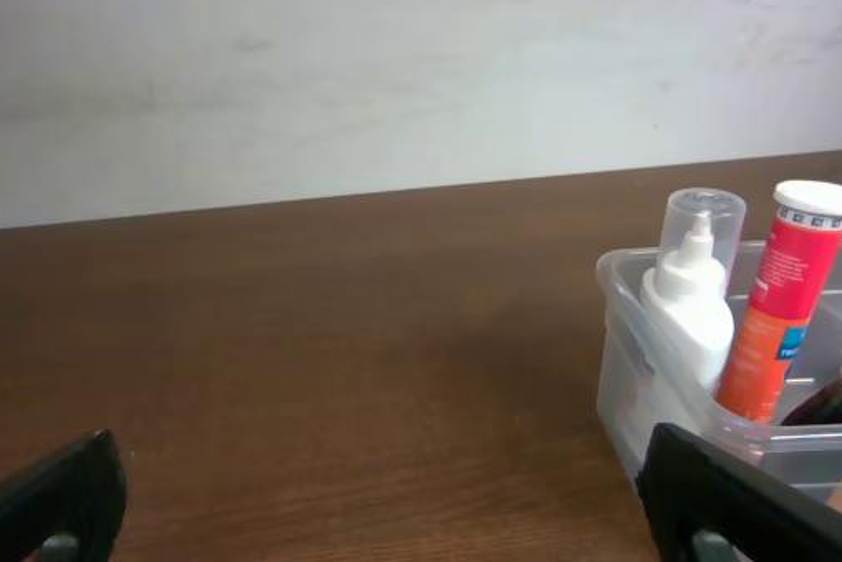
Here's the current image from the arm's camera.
1. Camera frame question: should the TCP go up or down to point at the container at (x=811, y=455)?
down
2. From the wrist camera, does the container at (x=811, y=455) show up left or right of the gripper?
right
3. How far is it from the fingertips to the white bottle?
203 mm
